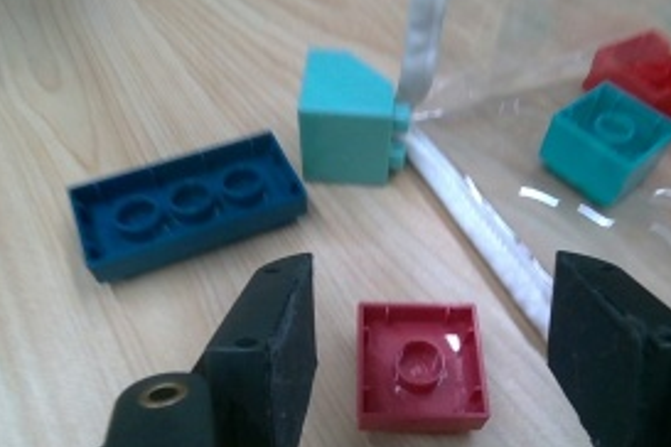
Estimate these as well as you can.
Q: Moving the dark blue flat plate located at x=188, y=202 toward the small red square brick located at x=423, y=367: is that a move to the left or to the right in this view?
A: right
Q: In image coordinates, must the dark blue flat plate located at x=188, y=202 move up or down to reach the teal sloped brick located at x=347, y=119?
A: up
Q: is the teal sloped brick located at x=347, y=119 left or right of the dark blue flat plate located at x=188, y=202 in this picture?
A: right
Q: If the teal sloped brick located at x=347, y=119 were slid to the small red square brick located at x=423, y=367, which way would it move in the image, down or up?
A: down
